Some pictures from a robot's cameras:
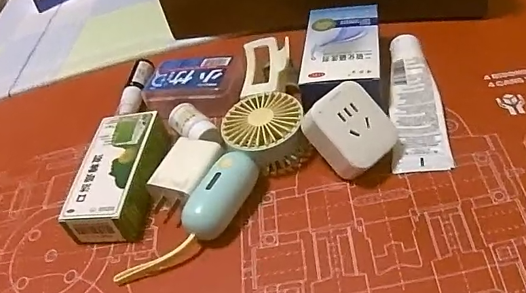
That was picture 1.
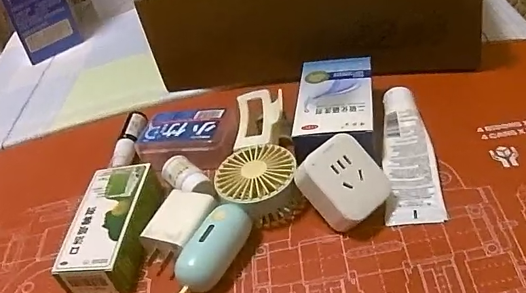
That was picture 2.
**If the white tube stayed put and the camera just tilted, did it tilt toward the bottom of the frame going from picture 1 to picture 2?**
no

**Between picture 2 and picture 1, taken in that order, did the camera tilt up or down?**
down

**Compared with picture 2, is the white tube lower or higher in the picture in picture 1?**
higher

